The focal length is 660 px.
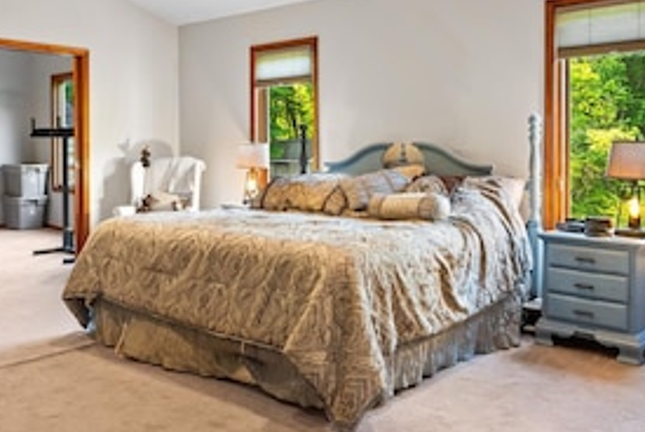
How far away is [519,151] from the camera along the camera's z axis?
15.8 ft

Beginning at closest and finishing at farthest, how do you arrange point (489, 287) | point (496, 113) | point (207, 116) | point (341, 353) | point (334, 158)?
point (341, 353)
point (489, 287)
point (496, 113)
point (334, 158)
point (207, 116)

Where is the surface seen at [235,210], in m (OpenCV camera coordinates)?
(-0.65, -0.06, 4.74)

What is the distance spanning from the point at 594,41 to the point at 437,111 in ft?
4.02

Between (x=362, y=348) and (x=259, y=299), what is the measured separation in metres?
0.57

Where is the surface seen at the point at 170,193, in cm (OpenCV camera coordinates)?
(-161, -25, 676)

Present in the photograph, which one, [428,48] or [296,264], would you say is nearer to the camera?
[296,264]

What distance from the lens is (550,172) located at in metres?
4.73

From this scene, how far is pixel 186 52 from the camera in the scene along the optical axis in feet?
23.6

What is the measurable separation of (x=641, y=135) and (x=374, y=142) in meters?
2.00

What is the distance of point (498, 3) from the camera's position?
190 inches

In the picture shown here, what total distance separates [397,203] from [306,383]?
1438 mm

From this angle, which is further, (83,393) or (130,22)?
(130,22)

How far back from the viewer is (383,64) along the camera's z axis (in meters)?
5.53

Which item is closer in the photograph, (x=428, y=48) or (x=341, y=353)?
(x=341, y=353)

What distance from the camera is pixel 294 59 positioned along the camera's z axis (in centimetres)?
624

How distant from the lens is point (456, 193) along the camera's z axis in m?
4.53

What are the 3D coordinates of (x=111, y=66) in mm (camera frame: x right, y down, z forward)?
(-2227, -1573, 6598)

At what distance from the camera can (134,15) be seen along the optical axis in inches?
267

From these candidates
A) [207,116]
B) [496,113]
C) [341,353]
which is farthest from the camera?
[207,116]

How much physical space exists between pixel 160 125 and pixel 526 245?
14.1 ft

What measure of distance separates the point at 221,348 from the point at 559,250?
7.03 feet

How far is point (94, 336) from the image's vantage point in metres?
4.12
